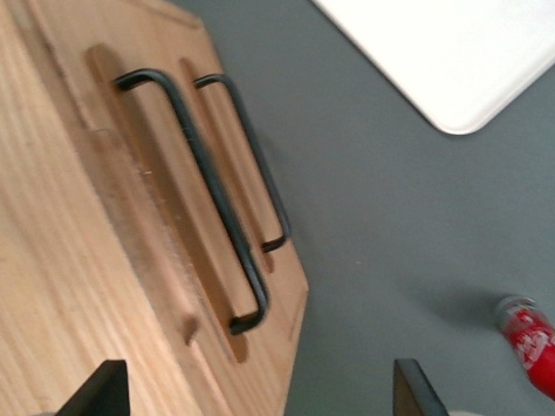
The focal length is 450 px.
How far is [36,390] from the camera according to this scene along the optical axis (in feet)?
0.841

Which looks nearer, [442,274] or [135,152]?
[135,152]

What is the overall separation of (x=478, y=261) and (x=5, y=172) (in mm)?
497

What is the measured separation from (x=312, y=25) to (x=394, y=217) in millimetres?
239

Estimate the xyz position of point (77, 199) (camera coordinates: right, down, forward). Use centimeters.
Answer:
(-9.5, -0.4, 21.4)

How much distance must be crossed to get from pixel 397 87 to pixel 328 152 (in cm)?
10.6

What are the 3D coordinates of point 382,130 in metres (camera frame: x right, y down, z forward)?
(0.120, -0.088, 0.515)

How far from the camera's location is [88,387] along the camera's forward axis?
0.397ft

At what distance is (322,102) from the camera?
1.699ft

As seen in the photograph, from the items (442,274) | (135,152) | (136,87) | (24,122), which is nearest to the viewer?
(24,122)

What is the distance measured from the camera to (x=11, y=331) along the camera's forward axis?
24.7 cm

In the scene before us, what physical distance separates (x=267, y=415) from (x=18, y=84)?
0.812 ft

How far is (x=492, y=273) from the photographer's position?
537 millimetres

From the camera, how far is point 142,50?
314 mm

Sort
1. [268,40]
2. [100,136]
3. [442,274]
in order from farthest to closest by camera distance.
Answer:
[442,274] → [268,40] → [100,136]

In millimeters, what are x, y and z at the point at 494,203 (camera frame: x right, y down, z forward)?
(251, -5, 515)

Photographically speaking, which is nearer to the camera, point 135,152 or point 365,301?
point 135,152

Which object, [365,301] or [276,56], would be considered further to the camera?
[365,301]

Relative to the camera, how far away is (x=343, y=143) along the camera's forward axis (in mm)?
526

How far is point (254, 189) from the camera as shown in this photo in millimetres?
456

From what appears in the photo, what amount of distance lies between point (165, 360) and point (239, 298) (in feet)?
0.317

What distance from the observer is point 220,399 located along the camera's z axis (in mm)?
250

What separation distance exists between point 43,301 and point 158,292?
6.1 centimetres
